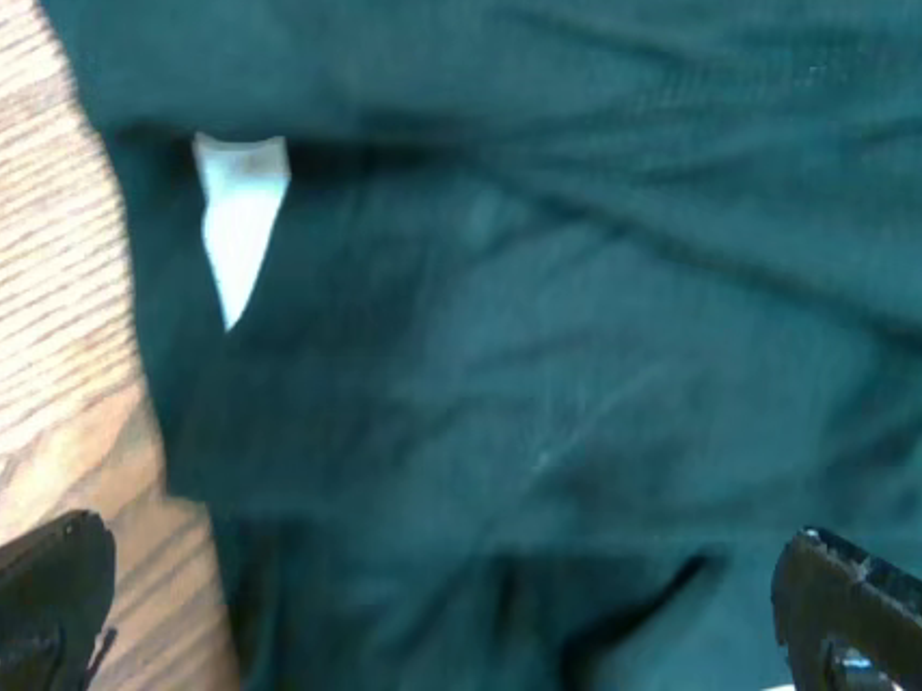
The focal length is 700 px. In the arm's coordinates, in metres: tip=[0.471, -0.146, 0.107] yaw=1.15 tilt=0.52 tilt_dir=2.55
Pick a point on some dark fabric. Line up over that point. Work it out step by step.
Dark fabric: pixel (694, 299)
Going straight down, the gripper lands at: (409, 440)
Error right in the picture ~ 0.088 m
Error up in the picture ~ 0.044 m
Picture right, in the arm's axes = (cos(yaw), sin(yaw)) = (cos(1.15), sin(1.15)) = (0.408, 0.913)
Picture up, in the arm's axes = (-sin(yaw), cos(yaw)) = (-0.913, 0.408)
Move = error right * picture right + error up * picture up = 0.088 * (0.408, 0.913) + 0.044 * (-0.913, 0.408) = (-0.004, 0.098) m
New position = tip + move = (0.471, -0.146) + (-0.004, 0.098) = (0.467, -0.048) m
Length of the move = sqrt((-0.004)**2 + 0.098**2) = 0.098 m
Lined up before the move (within 0.02 m)? 0.098 >= 0.02, so no
